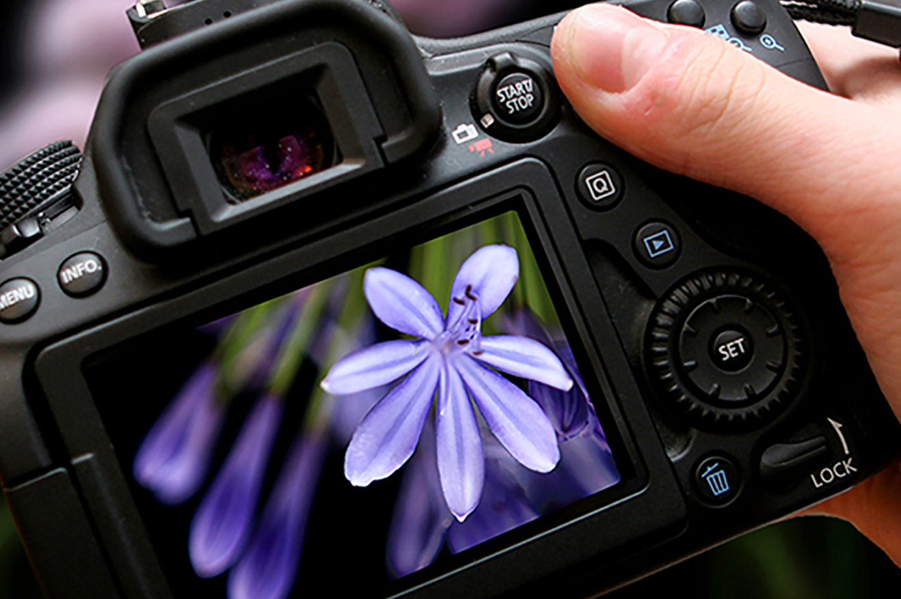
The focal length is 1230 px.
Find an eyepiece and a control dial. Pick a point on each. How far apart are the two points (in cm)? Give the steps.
Eyepiece: pixel (271, 148), depth ≈ 16.9 cm
Control dial: pixel (725, 349), depth ≈ 17.3 cm
Offset across the image ≈ 6.9 cm
Depth offset = 17.3 − 16.9 = 0.4 cm
Total distance = √(offset across the image² + depth offset²) = √(6.9² + 0.4²) = 6.9 cm
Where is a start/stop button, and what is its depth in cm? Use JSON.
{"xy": [516, 99], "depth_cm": 17.3}
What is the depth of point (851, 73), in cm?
20.0
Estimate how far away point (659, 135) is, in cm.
17.1
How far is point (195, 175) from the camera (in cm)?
16.4
